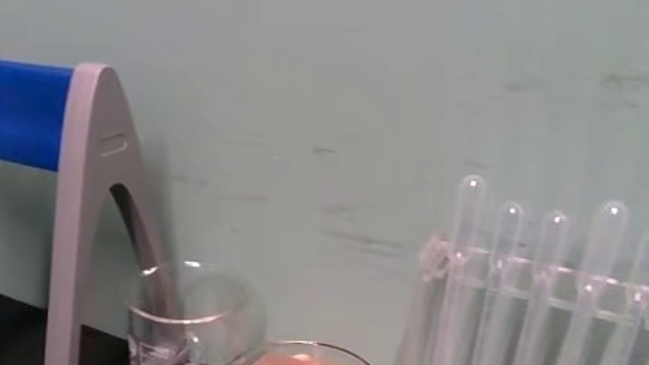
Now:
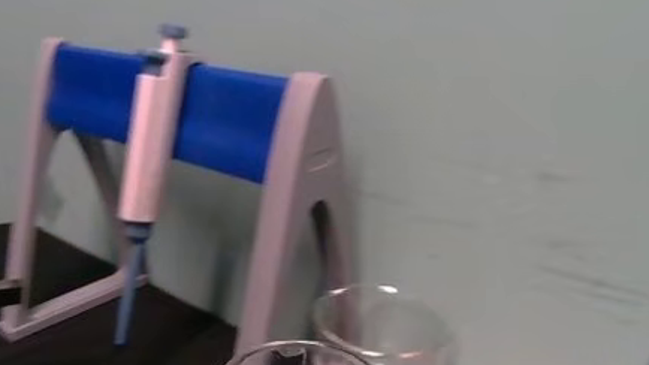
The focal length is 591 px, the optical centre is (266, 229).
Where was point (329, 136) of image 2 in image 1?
[119, 123]
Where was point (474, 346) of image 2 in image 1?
[279, 308]
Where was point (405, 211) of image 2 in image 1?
[208, 190]
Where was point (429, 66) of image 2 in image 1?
[213, 55]
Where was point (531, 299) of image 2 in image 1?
[319, 260]
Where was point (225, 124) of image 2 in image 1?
[19, 116]
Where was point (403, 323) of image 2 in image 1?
[213, 294]
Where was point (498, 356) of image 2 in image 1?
[299, 315]
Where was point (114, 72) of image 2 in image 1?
out of view
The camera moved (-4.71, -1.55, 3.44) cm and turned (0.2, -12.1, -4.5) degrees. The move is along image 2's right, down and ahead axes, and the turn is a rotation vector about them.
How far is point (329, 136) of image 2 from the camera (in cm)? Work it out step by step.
Same point in image 1: (119, 123)
Lens distortion: small
With the camera's turn undone = (119, 123) rotated by (-0.2, 12.1, 4.5) degrees = (255, 122)
Parallax in x = 255 - 329 = -74 px
Pixels from centre = 255 - 266 = -11 px
Depth = (focal length * move right - pixels from centre * move ahead) / parallax = (591 * (-4.71) - (-11) * 3.44) / (-74) = (-2783.61 - (-37.84)) / (-74) = -2745.77 / (-74) = 37.1 cm
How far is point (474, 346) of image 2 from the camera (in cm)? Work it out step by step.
Same point in image 1: (279, 308)
Lens distortion: small
With the camera's turn undone = (279, 308) rotated by (-0.2, 12.1, 4.5) degrees = (400, 318)
Parallax in x = 400 - 474 = -74 px
Pixels from centre = 400 - 266 = 134 px
Depth = (focal length * move right - pixels from centre * move ahead) / parallax = (591 * (-4.71) - 134 * 3.44) / (-74) = (-2783.61 - 460.96) / (-74) = -3244.57 / (-74) = 43.8 cm
